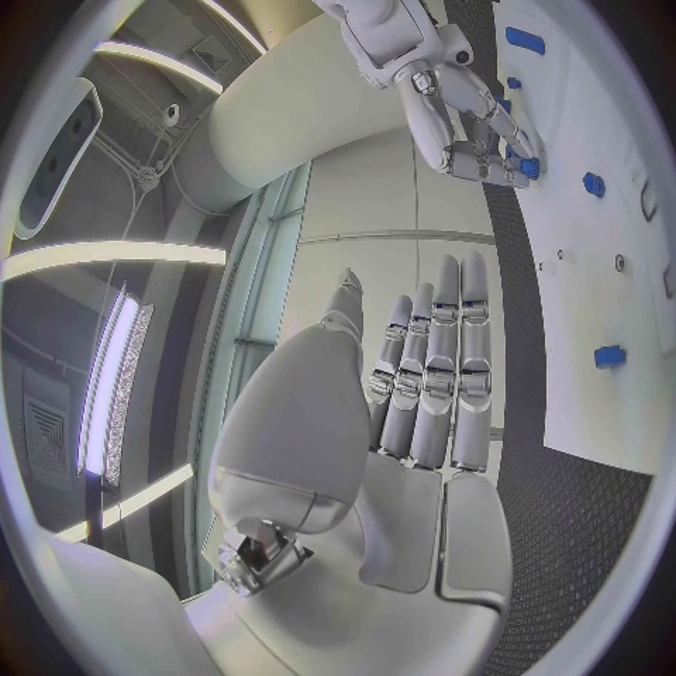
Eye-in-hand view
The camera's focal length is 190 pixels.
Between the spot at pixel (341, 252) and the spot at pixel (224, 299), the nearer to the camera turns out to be the spot at pixel (341, 252).
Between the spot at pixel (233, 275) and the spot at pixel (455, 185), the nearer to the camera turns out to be the spot at pixel (455, 185).
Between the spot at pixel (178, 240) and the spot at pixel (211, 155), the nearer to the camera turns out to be the spot at pixel (211, 155).
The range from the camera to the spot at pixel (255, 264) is 184 centimeters.
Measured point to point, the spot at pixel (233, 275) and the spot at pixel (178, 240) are 73 centimeters apart.
